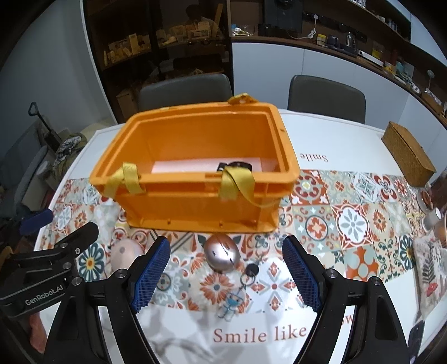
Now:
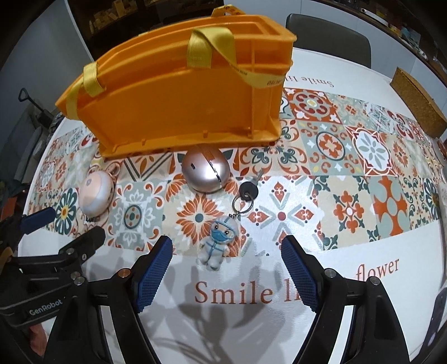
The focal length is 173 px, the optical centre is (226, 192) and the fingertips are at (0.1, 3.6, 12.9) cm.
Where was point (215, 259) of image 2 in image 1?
[229, 316]
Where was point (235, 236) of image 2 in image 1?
[242, 301]
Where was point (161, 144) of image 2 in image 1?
[184, 227]
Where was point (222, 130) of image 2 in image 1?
[234, 221]
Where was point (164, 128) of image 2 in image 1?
[188, 216]
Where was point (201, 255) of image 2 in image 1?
[219, 313]
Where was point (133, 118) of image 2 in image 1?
[163, 207]
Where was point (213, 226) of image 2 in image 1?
[229, 296]
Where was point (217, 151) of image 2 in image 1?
[231, 241]
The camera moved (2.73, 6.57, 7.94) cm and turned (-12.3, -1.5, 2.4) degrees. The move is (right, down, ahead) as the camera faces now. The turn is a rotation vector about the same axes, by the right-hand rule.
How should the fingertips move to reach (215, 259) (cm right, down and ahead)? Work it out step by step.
In image 1: (229, 316)
Lens distortion: too large to triangulate
Depth by eye ~ 15.9 cm
Right of the camera ~ -1.0 cm
Down from the camera ~ 6.5 cm
Offset = (right, down, depth) - fingertips = (-1.0, 6.5, 15.9) - (0.1, 3.6, 12.9) = (-1.1, 2.9, 3.0) cm
Between the fingers? no
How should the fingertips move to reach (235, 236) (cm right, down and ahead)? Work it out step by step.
In image 1: (242, 301)
Lens distortion: too large to triangulate
Depth by eye ~ 16.4 cm
Right of the camera = (x - centre x) * depth / focal length = (235 - 226) * 16.4 / 173 = 0.9 cm
Down from the camera = (y - centre y) * depth / focal length = (236 - 192) * 16.4 / 173 = 4.2 cm
Offset = (right, down, depth) - fingertips = (0.9, 4.2, 16.4) - (0.1, 3.6, 12.9) = (0.8, 0.6, 3.5) cm
Between the fingers? no
